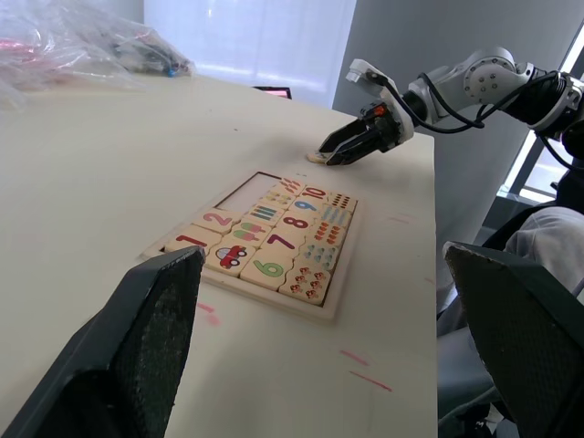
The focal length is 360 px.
Range to point [248, 134]?
(1) 20 inches
(2) 13 inches
(3) 9 inches
(4) 6 inches
1
Find out if the board at [260, 246] is farther than 20 inches from the camera
(1) No
(2) Yes
1
Please report the distance between the lens and point [329, 408].
(1) 14 inches
(2) 31 inches
(3) 3 inches
(4) 6 inches
4
What's the z-distance of point [329, 300] from the camera?
(1) 9 inches
(2) 17 inches
1
